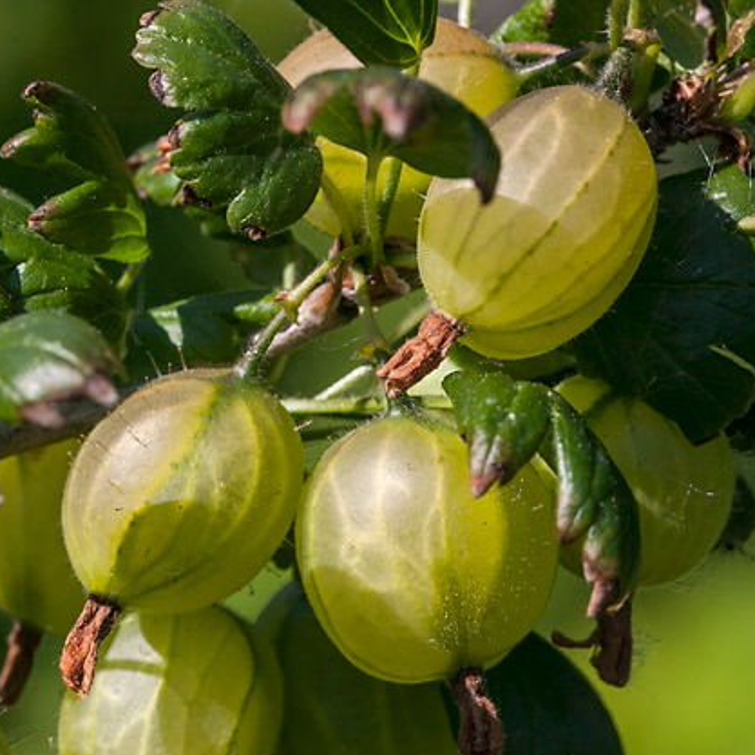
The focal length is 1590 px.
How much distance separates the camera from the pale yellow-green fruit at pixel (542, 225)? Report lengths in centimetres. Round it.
About 11 cm
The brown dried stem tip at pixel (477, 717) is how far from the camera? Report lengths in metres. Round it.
About 0.11 m
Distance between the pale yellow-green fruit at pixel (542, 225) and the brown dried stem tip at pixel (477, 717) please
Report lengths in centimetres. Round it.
About 4 cm
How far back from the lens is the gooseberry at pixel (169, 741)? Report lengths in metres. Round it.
About 0.13 m
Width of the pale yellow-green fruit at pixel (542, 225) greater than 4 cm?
No
